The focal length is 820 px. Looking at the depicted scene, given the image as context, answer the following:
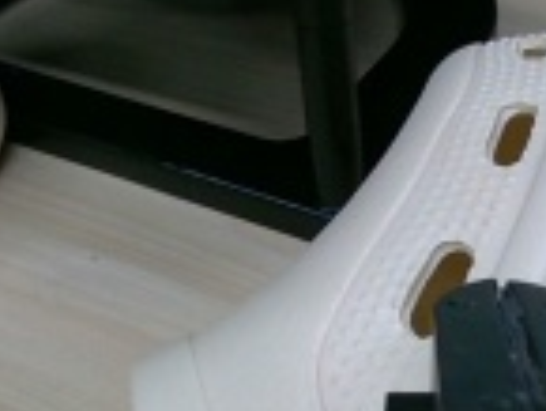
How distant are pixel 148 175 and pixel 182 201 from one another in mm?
16

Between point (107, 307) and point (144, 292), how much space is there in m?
0.01

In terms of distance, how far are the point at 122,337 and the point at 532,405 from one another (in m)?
0.20

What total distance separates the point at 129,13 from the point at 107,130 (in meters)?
0.11

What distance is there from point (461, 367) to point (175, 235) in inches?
8.39

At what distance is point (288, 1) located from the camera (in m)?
0.22

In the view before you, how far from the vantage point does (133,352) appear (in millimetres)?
253

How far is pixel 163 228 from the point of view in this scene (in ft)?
0.97

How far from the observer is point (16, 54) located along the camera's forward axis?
0.39m

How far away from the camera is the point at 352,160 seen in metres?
0.26

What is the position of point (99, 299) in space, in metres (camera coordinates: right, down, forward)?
(-0.053, 0.031, 0.273)

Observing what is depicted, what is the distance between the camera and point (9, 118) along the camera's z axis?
0.34 m

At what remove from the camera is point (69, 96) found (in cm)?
34.2

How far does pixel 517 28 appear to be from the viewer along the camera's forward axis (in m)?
0.37

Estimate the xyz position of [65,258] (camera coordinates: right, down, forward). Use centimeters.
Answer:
(-6.7, 1.8, 28.9)

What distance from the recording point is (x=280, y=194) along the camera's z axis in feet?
0.92

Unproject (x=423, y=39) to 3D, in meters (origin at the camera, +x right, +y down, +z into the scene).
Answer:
(0.064, -0.069, 0.348)
